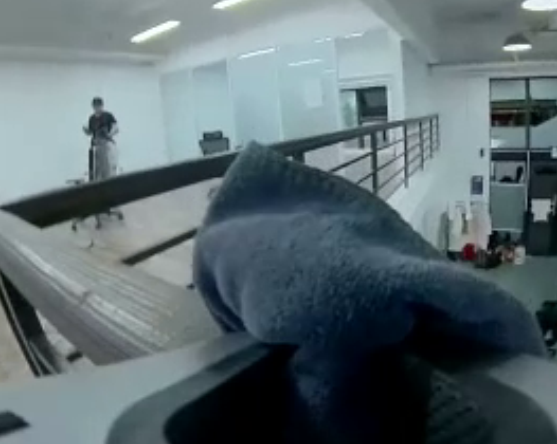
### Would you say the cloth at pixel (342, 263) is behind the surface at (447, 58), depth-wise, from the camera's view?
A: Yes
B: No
B

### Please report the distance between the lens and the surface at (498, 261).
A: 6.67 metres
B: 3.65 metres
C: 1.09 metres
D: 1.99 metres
A

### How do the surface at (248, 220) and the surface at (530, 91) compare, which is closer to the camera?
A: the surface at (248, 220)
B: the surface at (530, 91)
A

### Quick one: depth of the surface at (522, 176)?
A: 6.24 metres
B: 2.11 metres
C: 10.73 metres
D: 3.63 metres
A

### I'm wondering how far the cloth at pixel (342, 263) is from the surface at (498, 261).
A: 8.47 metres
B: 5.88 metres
A

